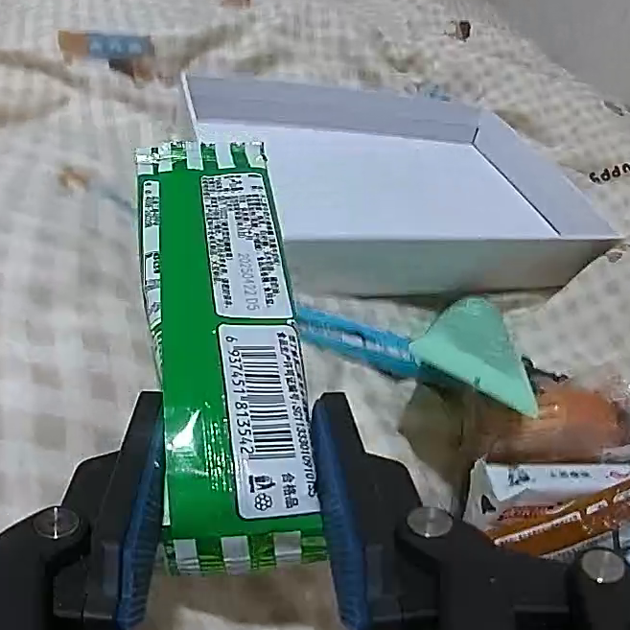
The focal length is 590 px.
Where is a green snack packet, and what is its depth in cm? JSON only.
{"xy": [241, 481], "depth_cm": 10.5}
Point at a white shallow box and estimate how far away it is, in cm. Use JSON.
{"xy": [400, 196], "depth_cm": 39.1}
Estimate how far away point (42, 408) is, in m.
0.128
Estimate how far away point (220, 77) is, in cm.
40.9
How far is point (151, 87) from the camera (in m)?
0.418
